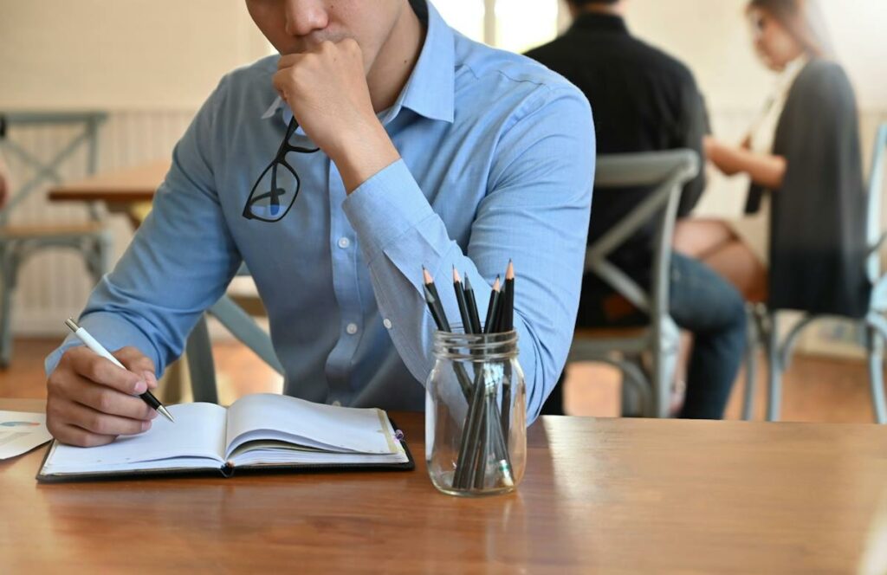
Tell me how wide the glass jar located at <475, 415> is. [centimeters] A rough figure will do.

roughly 8 centimeters

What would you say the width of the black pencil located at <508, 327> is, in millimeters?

roughly 7 millimeters

